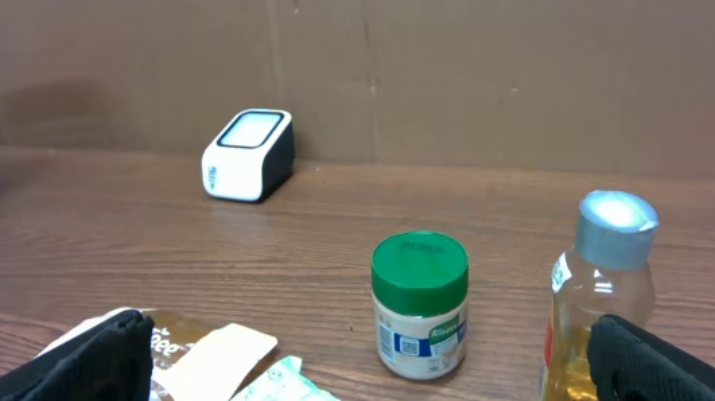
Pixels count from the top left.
(1) What vertical jog, in the tool frame, puts the fingertips in line with the teal packet? Roughly is fine. Tell me briefly.
Solution: Just 165 mm down.
(2) Do we move right or left to line up with the teal packet? Tell me briefly.
Solution: Left for the teal packet.
(3) Right or left: which way to slide the gripper toward the bottle at (602,273)? Tell me briefly.
Solution: Should be right.
(4) Tell me how much farther the gripper must advance to line up with the bottle at (602,273). Roughly is fine. Tell me briefly.
Solution: Looks like 83 mm.
(5) In the approach direction, what's the distance between the fingertips and the teal packet? Roughly is fine. Tell me briefly.
Solution: 117 mm along the approach axis.
